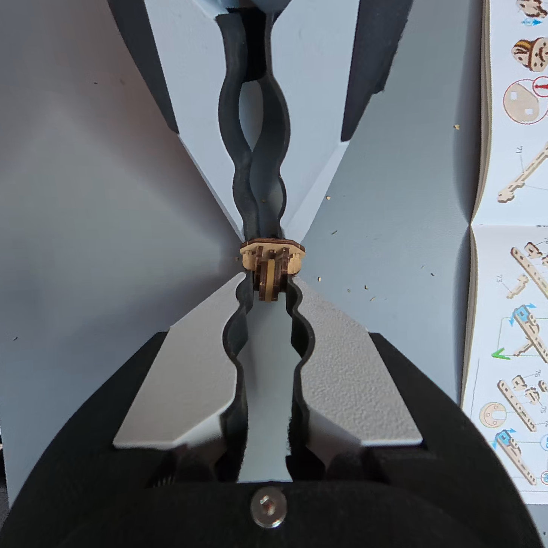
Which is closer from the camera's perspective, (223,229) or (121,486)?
(121,486)

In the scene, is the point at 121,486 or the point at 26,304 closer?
the point at 121,486

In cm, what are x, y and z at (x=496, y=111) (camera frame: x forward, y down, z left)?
(15.4, -7.8, -10.8)

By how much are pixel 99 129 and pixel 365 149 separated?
141mm

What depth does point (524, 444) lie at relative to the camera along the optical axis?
16.0 centimetres

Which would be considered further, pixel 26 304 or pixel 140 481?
pixel 26 304

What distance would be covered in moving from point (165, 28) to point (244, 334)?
103 mm

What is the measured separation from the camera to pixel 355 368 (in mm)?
79

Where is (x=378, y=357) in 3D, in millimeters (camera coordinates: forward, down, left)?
(83, 24, -29)

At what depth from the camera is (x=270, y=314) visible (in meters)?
0.17

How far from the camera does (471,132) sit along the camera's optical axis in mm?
165

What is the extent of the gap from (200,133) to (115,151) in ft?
0.24

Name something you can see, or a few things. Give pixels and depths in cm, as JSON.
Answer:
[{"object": "wooden assembly", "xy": [270, 268], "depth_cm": 13.9}, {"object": "table", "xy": [70, 190], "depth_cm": 16.7}]

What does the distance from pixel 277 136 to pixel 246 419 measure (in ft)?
0.48

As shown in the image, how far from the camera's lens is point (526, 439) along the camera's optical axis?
0.16 m

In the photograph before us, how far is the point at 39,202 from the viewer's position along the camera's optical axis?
166mm

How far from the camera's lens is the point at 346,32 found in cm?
9.0

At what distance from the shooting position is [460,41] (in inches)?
6.54
